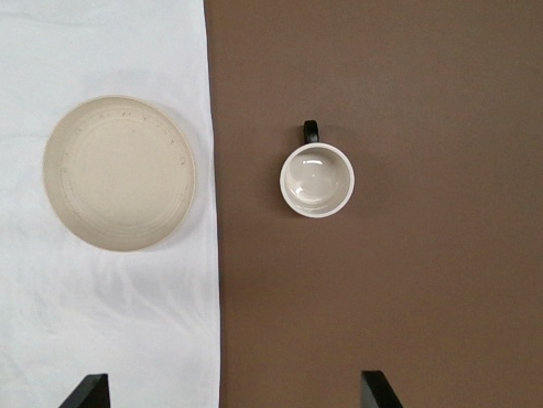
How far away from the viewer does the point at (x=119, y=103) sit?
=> 613 millimetres
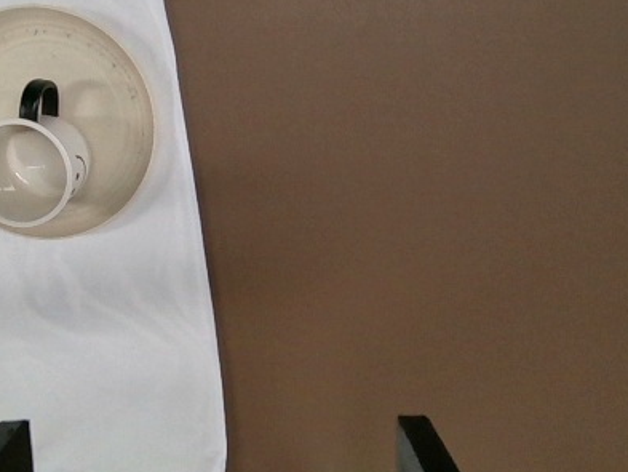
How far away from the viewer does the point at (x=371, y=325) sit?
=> 676 millimetres
